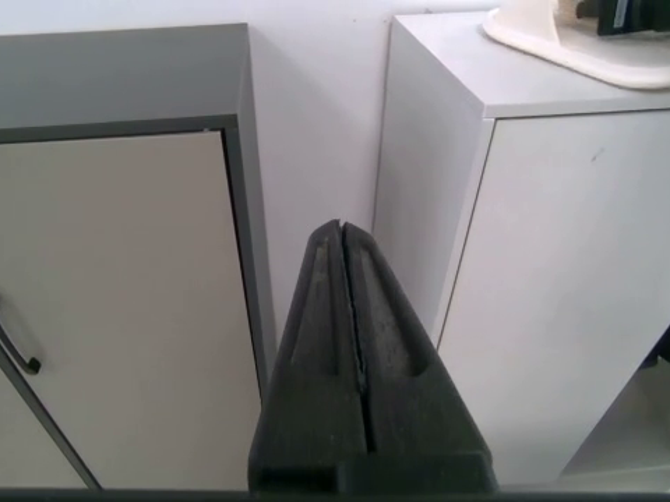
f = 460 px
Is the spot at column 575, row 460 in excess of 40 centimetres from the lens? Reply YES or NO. YES
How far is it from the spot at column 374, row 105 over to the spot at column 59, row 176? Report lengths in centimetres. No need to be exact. Somewhere around 38 centimetres.
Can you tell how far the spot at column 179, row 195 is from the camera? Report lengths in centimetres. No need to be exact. About 30 centimetres.
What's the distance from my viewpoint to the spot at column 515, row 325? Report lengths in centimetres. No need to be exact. Maybe 43 centimetres.
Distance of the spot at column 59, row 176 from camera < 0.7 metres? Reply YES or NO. YES
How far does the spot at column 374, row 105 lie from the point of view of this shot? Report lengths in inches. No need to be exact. Estimated at 22 inches.
